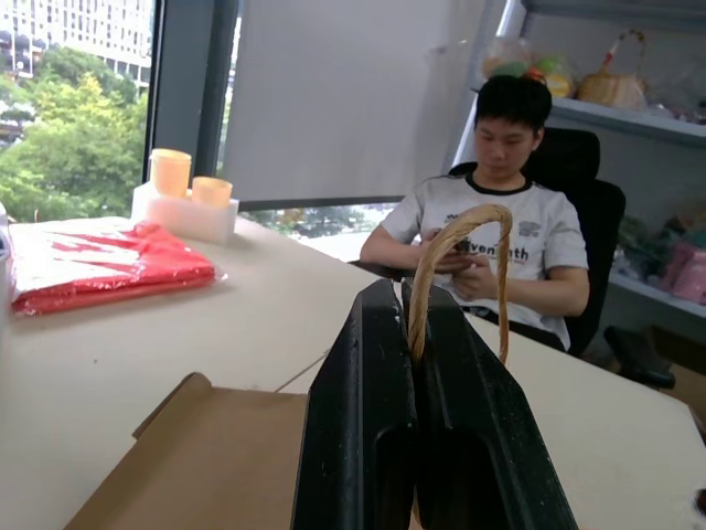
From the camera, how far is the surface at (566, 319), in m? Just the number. 1.115
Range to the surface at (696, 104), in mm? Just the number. 1218
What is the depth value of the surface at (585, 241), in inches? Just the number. 42.7
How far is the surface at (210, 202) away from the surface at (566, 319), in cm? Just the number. 92.1
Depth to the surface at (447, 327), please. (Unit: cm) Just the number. 7.1
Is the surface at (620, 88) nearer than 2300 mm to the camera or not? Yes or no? yes
